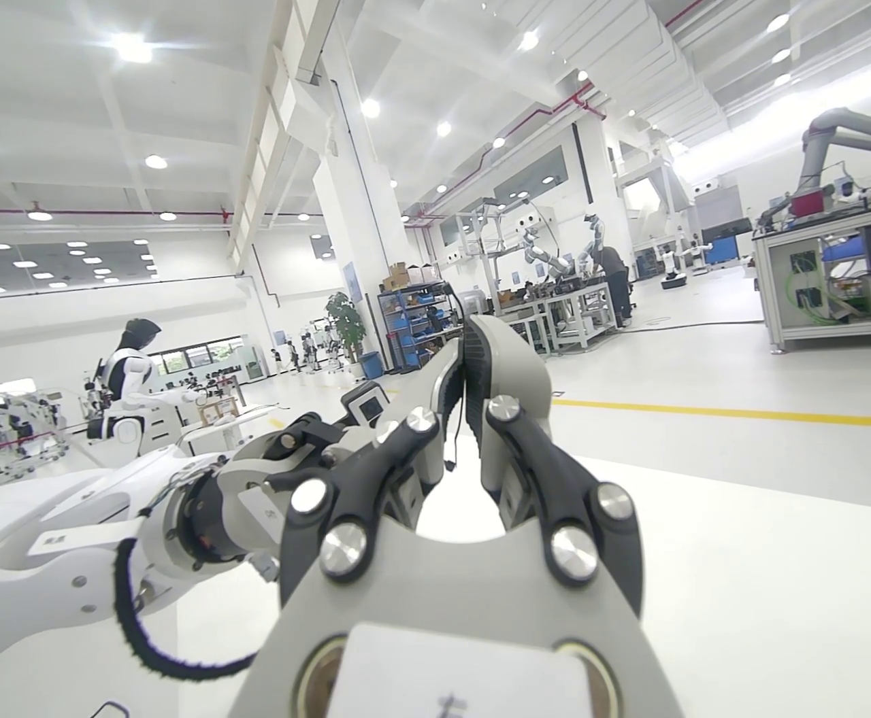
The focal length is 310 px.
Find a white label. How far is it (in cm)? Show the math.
Position in the image: (395, 672)
Edge pixels: (340, 670), (584, 670)
Size in the image = 584 - 340 = 244 px
True size ~ 4.1 cm
Distance = focal length * true size / size in the image = 310 * 4.1 / 244 = 5.2 cm
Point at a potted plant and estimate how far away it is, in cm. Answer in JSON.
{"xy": [340, 307], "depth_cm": 488.9}
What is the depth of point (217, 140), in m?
5.26
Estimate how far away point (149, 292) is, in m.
6.30
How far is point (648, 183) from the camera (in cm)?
630.5
